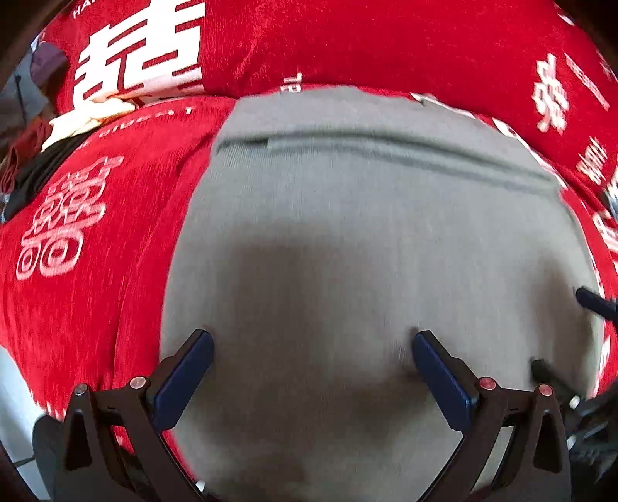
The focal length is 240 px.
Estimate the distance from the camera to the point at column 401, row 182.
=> Depth: 171 millimetres.
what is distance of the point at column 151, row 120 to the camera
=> 270 millimetres from the camera.
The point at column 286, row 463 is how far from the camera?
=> I'd estimate 90 millimetres.
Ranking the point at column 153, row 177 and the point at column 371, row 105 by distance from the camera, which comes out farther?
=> Looks like the point at column 371, row 105.
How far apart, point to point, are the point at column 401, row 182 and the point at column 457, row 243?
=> The distance is about 63 millimetres.
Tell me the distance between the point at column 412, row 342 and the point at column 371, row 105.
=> 304 millimetres or so.
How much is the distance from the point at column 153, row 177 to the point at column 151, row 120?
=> Roughly 177 millimetres.
